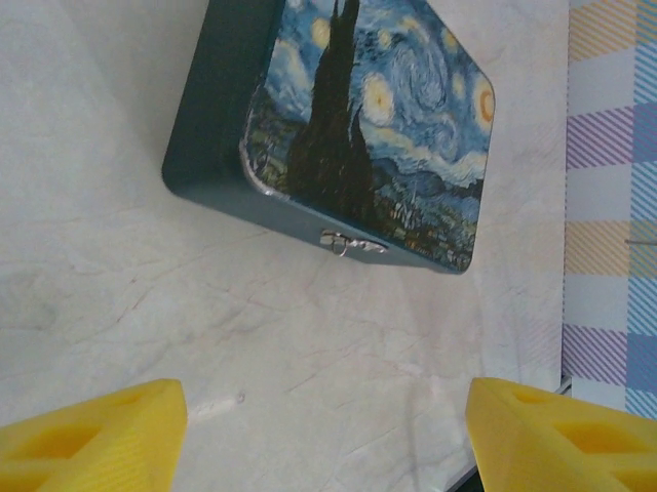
The TCP must translate sideways to align with the small silver hasp at (x=349, y=244), by 1.3 cm right.
The photo places the small silver hasp at (x=349, y=244) at a depth of 20.6 cm.
